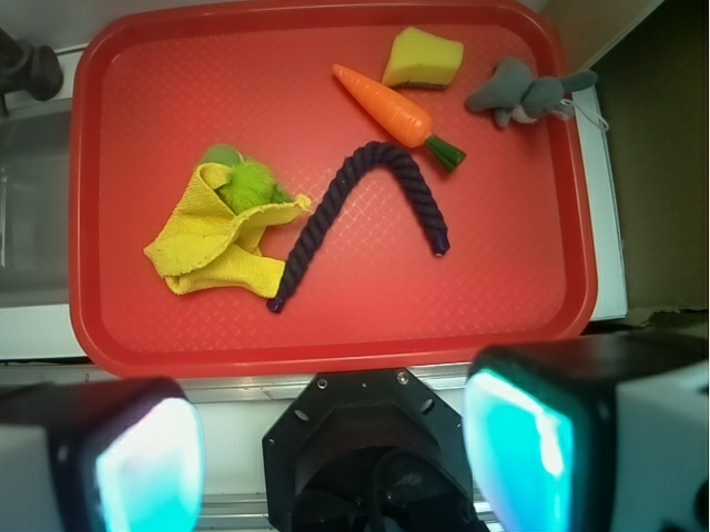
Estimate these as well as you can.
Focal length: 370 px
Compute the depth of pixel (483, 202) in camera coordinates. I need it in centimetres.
29.1 cm
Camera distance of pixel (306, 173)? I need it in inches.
11.4 in
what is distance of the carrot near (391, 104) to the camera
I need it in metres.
0.273 m
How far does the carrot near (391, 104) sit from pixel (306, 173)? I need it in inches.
3.2 in
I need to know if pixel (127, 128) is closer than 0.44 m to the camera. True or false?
true
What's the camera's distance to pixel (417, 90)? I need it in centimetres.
29.5 cm
